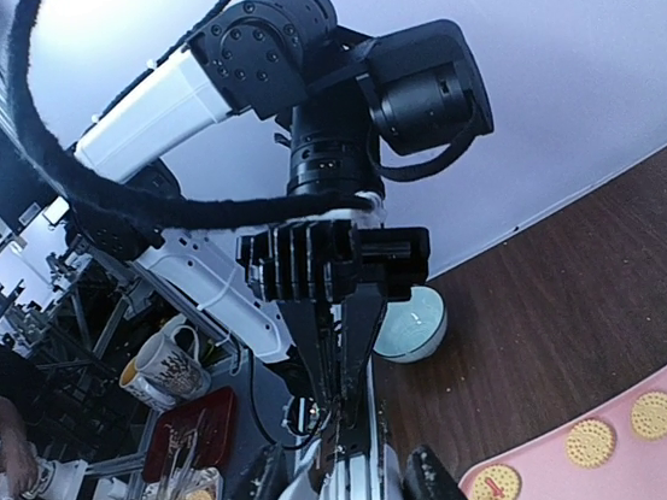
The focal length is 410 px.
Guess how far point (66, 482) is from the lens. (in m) Depth: 0.720 m.
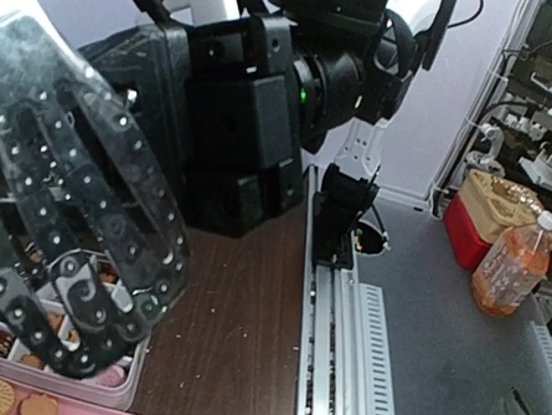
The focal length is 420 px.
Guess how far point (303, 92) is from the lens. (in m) Depth: 0.169 m.
